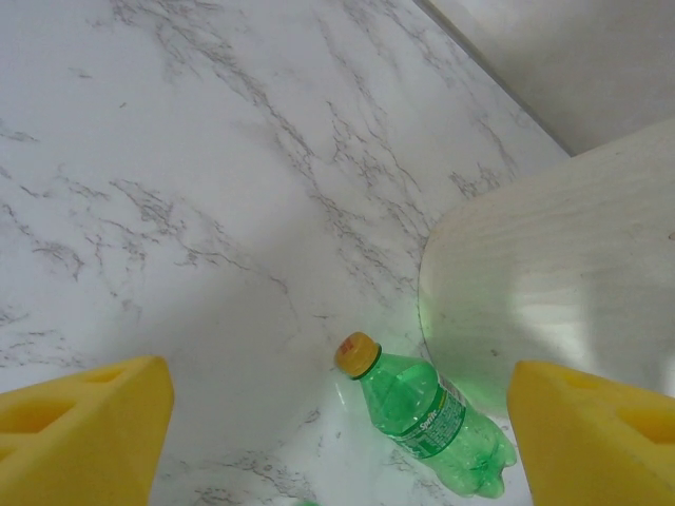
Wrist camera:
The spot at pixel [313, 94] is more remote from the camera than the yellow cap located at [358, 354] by 56 millimeters.
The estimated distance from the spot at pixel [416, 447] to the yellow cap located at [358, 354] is 78 millimeters.
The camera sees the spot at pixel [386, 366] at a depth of 297 millimeters.
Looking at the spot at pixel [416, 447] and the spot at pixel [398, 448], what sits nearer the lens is the spot at pixel [416, 447].
